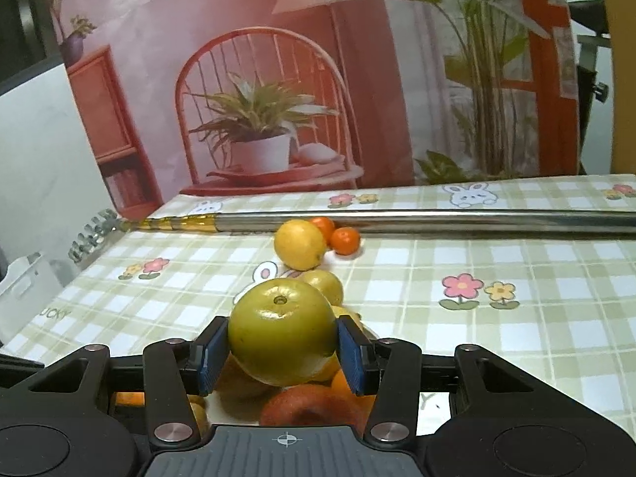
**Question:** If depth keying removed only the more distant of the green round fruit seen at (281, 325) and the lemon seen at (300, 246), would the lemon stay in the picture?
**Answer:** No.

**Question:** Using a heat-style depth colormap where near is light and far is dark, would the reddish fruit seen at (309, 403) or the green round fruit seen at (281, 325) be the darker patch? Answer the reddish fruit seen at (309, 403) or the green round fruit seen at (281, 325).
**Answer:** The reddish fruit.

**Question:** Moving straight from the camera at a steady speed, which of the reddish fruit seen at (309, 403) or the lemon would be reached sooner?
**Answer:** The reddish fruit.

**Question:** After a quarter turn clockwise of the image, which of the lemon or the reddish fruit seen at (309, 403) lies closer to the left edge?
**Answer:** The reddish fruit.

